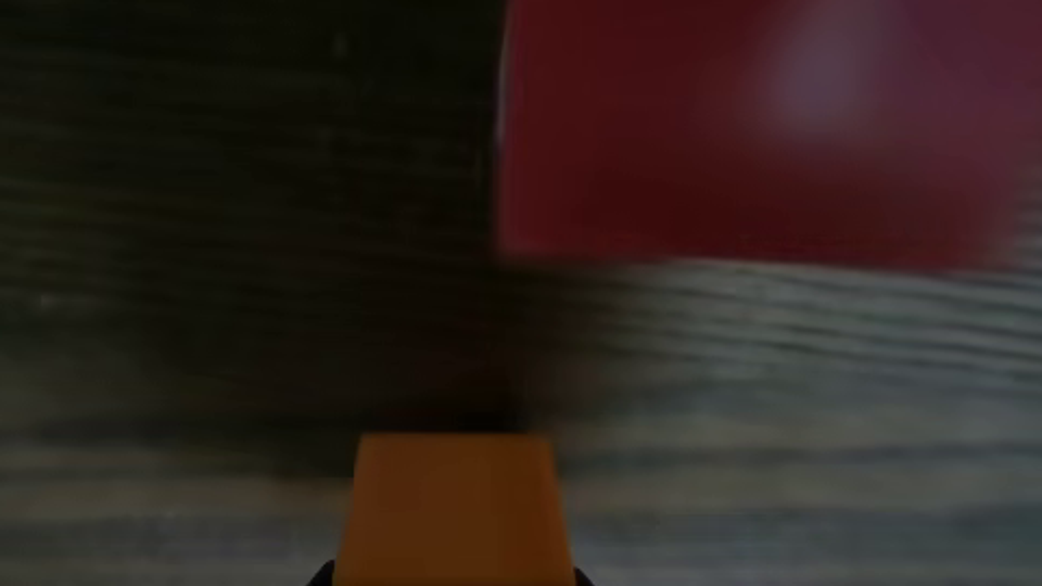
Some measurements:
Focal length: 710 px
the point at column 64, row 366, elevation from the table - 0.0 centimeters
